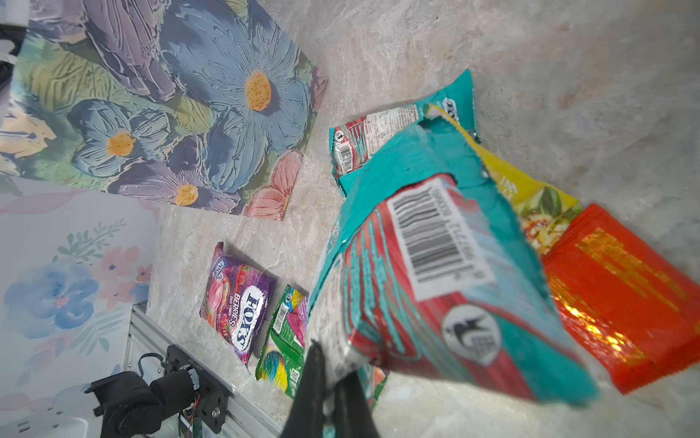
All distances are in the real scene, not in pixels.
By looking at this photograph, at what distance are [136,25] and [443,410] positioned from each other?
396 millimetres

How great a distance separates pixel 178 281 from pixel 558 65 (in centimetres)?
66.8

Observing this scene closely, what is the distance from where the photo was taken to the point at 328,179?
0.342 meters

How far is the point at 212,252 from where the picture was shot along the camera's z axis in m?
0.472

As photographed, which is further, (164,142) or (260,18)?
(260,18)

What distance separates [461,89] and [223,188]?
267mm

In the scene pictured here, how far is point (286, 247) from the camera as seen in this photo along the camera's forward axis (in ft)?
1.225

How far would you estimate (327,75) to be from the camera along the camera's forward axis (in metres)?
0.356

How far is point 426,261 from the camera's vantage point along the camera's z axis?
69 mm

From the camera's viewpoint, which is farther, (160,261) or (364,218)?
(160,261)

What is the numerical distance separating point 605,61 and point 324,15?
33.0cm

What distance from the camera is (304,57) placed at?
30.4cm

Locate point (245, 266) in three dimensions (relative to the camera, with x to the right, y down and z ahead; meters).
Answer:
(-0.139, 0.071, 0.396)

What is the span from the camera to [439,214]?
0.075 metres

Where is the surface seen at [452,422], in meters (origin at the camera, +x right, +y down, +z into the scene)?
(0.120, 0.187, 0.242)

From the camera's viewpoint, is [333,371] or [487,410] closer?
[333,371]

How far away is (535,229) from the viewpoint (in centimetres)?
20.0

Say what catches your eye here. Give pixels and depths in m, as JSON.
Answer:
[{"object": "teal packet", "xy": [436, 246], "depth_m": 0.070}]
